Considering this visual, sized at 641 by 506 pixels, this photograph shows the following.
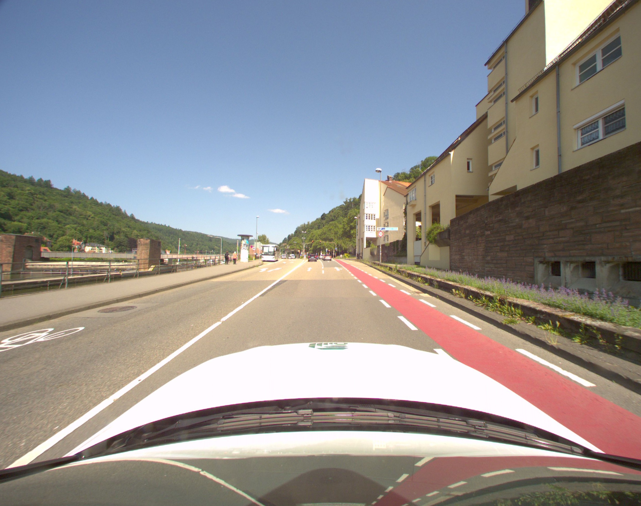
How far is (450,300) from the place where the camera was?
6942mm

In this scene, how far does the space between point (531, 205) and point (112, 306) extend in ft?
49.1

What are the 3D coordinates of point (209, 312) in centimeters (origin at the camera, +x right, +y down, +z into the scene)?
(-310, 162, 646)

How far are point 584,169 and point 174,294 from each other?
582 inches

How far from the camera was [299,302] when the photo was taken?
24.5 ft

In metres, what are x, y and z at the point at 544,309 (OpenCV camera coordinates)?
(3.98, 1.03, 4.36)

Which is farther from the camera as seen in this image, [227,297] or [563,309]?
[227,297]

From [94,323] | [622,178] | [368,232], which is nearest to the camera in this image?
[94,323]

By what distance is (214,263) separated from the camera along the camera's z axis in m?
27.0

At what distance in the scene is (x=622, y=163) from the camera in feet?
20.5

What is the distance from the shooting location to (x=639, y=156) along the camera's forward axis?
588cm

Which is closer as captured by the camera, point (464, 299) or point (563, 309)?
point (563, 309)

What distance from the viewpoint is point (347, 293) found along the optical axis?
920 cm

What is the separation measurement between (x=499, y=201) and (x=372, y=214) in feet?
150

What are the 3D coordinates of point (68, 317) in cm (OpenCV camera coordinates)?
(-653, 166, 610)

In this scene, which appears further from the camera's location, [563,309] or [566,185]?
[566,185]

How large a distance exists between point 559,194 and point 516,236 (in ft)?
7.46

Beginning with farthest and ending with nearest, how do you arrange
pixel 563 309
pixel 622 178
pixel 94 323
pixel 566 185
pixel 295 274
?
pixel 295 274 → pixel 566 185 → pixel 622 178 → pixel 94 323 → pixel 563 309

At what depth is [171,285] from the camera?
1114cm

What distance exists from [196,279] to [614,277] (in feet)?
56.1

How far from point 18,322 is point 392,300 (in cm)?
920

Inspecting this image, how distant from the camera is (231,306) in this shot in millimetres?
7020

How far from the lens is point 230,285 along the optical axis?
12.1m
